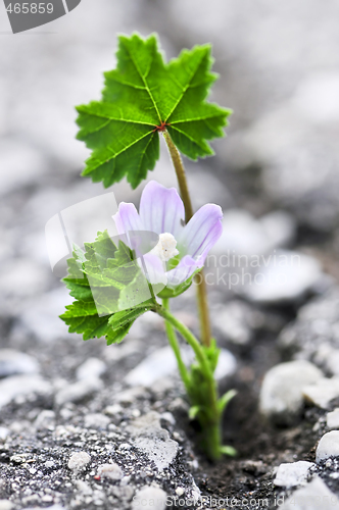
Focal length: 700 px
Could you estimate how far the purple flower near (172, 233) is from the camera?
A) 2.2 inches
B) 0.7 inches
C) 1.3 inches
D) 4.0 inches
D) 4.0 inches
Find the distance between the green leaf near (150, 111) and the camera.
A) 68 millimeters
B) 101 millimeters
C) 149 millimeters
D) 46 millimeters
B) 101 millimeters
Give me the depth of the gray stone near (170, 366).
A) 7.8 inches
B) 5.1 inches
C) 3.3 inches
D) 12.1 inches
B) 5.1 inches
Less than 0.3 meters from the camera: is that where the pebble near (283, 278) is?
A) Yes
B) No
A) Yes
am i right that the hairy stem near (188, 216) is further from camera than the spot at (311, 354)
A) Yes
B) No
B) No
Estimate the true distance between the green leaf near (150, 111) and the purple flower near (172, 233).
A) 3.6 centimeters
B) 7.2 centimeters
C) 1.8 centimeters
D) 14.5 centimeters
C) 1.8 centimeters
